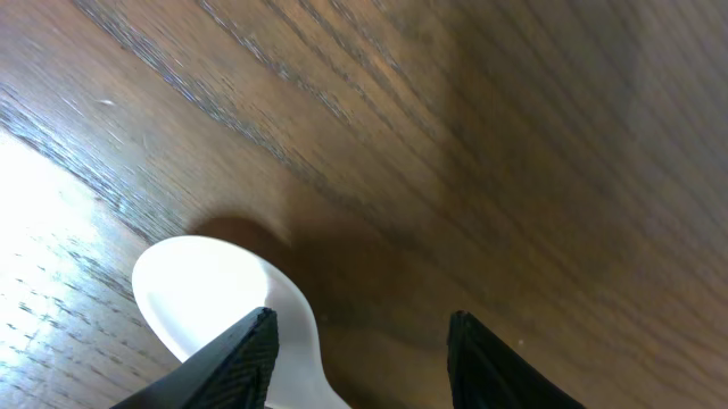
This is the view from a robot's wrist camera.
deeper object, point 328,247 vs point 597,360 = Point 597,360.
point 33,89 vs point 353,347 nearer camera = Point 33,89.
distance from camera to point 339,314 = 11 centimetres.
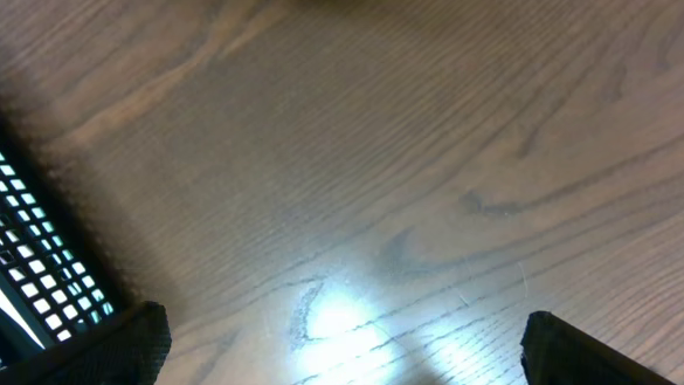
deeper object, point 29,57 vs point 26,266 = Point 29,57.
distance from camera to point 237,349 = 31 centimetres.
